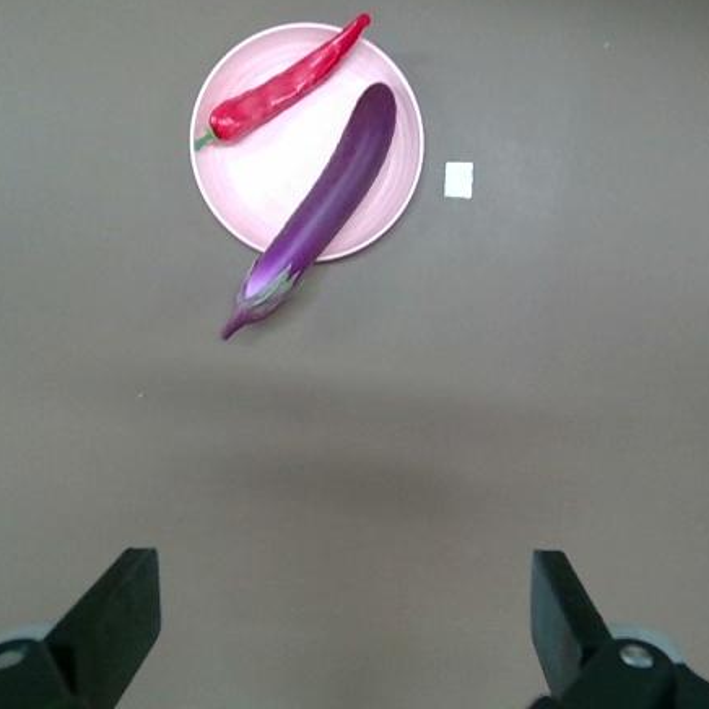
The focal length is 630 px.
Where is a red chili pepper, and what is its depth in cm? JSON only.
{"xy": [246, 111], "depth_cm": 52.7}
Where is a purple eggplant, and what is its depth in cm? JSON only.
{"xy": [322, 213], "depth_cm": 50.6}
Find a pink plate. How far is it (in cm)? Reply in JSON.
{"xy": [254, 179], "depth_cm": 55.6}
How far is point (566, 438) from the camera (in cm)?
58.2
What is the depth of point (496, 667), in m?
0.60
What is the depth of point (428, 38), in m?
0.55
